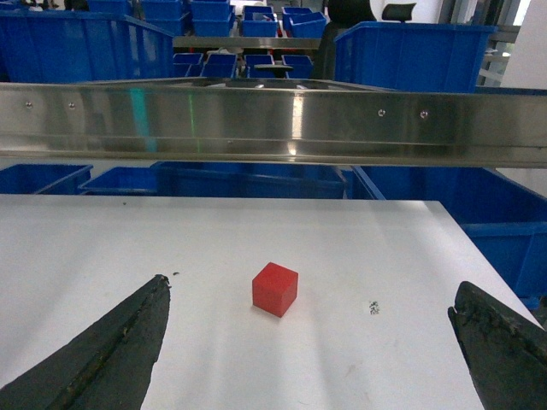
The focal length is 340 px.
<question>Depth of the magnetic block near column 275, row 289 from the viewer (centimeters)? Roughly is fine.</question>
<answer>around 33 cm</answer>
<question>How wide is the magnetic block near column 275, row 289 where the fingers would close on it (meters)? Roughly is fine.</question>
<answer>around 0.05 m</answer>
